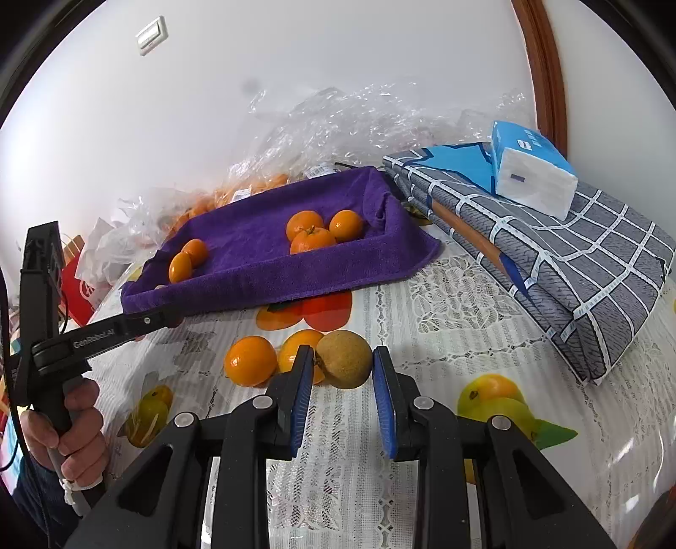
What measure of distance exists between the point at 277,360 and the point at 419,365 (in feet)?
0.29

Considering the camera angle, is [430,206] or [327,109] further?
[327,109]

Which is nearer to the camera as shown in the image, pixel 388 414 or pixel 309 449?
pixel 388 414

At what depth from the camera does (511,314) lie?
0.15 metres

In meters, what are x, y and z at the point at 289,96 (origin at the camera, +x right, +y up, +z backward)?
(-0.104, 0.372, -0.400)

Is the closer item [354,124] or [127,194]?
[354,124]

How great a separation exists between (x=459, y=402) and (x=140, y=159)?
792 millimetres

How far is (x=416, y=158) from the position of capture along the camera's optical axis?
285mm

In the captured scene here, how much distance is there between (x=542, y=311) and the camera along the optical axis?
12.7 centimetres

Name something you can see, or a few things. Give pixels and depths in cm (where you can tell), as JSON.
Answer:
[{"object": "blue tissue pack", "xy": [530, 169], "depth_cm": 18.1}, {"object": "tablecloth", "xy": [444, 296], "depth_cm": 18.2}, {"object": "folded grey checked cloth", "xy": [571, 262]}, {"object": "purple towel tray", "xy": [296, 275], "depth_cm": 20.7}, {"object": "brown round fruit", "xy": [344, 359], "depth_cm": 11.1}]

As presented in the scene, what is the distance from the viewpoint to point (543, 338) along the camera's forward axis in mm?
130

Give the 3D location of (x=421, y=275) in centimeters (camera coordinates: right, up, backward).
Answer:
(6.3, 0.9, -20.2)

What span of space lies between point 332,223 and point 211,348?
6.42 inches

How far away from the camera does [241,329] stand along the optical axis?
0.687 feet

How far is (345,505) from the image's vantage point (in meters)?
0.09

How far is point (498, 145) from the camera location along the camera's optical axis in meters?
0.21

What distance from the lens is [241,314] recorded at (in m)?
0.22

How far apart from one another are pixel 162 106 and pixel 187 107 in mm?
80
